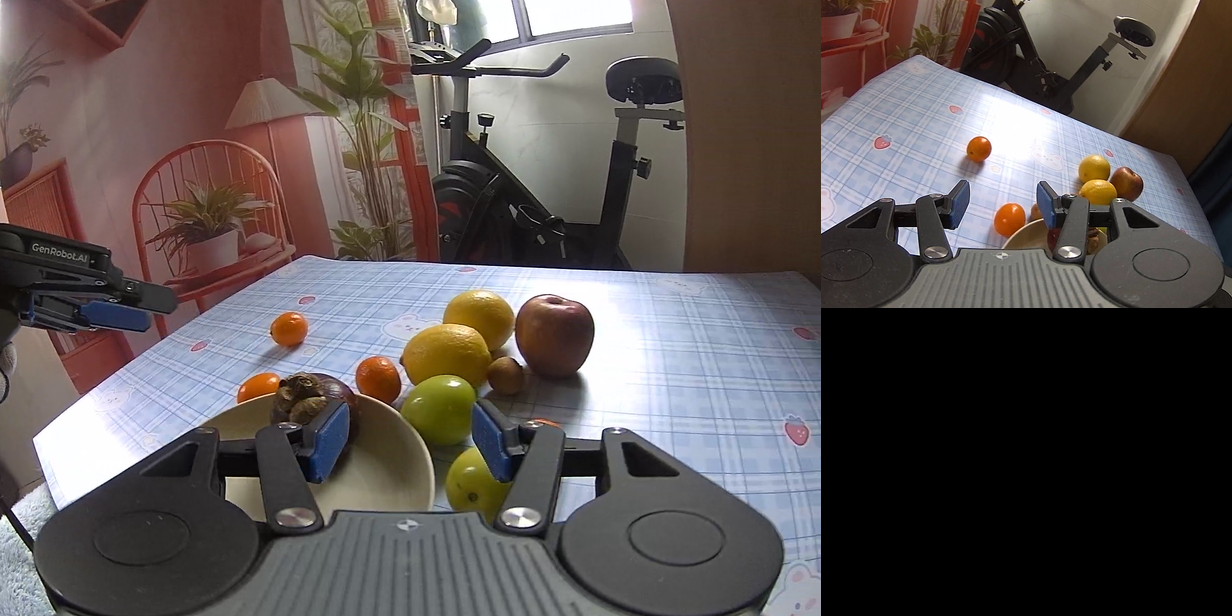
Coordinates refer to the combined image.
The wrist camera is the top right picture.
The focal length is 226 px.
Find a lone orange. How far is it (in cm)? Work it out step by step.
Pixel: (978, 148)
Opposite edges: (973, 161), (984, 137)
Size in the image = √((984 − 973)² + (161 − 137)²) = 26 px
Physical size ≈ 3.8 cm
Depth = focal length × physical size ÷ size in the image = 226 × 3.8 ÷ 26 = 33.0 cm
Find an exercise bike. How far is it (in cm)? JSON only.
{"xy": [1023, 38], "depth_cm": 107.9}
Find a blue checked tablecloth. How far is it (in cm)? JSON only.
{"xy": [901, 138], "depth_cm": 31.4}
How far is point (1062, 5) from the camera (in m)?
1.157
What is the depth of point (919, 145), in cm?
31.6
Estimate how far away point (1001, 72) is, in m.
1.213
